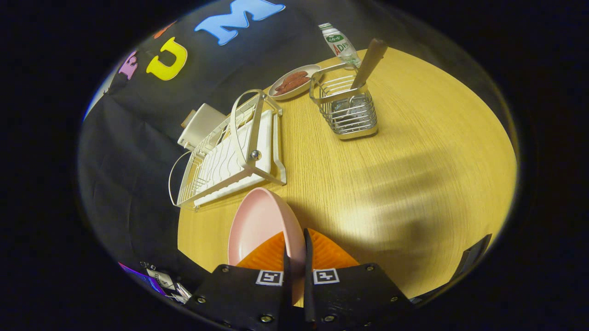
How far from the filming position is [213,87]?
535 millimetres

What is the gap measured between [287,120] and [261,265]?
13.53 inches

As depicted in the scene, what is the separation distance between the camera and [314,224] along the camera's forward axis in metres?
0.185

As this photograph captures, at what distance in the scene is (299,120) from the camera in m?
0.320

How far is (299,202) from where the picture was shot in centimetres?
21.6

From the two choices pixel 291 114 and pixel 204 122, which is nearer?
pixel 291 114

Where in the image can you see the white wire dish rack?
(229, 152)

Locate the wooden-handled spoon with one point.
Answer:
(368,62)

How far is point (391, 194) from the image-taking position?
0.150m

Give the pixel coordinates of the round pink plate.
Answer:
[259, 225]

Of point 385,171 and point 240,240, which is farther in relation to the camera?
point 240,240

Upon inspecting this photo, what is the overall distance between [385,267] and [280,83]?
62.0 centimetres

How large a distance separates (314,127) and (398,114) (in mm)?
162

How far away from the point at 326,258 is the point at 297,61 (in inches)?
27.83

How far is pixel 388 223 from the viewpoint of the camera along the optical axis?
0.446ft

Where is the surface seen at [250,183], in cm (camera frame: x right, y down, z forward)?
(-9.2, 2.6, 27.7)

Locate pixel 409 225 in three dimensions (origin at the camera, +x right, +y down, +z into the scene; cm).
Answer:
(12.0, 6.7, 12.0)

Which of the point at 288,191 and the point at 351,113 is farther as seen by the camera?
the point at 288,191

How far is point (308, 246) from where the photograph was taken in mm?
101

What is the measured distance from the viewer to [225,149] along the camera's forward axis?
0.432m

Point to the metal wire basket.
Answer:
(347, 110)
